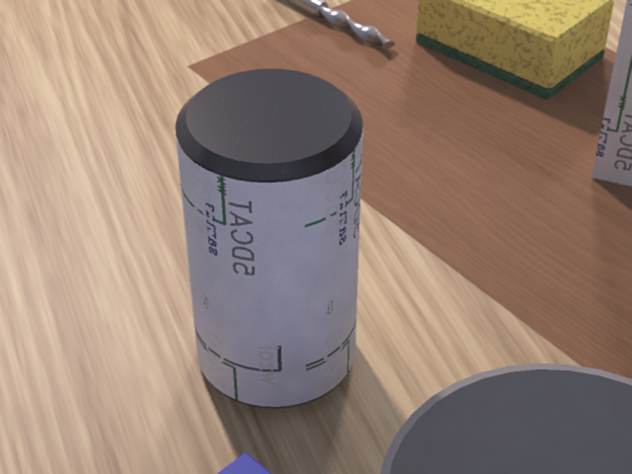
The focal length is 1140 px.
Q: For the sponge located at x=518, y=38 and pixel x=623, y=467, whose distance to the camera is larger?
A: The sponge located at x=518, y=38 is deeper.
Q: For pixel x=474, y=381 and pixel x=605, y=89, whose distance to the camera is larger?
A: Pixel x=605, y=89 is deeper.
Q: For pixel x=249, y=173 and pixel x=303, y=460, whose distance to the camera is larger?
A: Pixel x=303, y=460 is deeper.
Q: For pixel x=625, y=106 and the can located at x=272, y=233, whose distance to the camera is larger?
A: Pixel x=625, y=106 is deeper.
Q: What's the depth of pixel x=531, y=53 in this frame (millimeters)?
A: Roughly 613 mm from the viewpoint.
Q: From the can located at x=272, y=233, how far is the sponge located at x=518, y=38 (millimeters)?
A: They're about 274 mm apart.
Q: Can you measure pixel x=474, y=381 to pixel x=303, y=460 (millimeters)?
A: Around 73 mm.
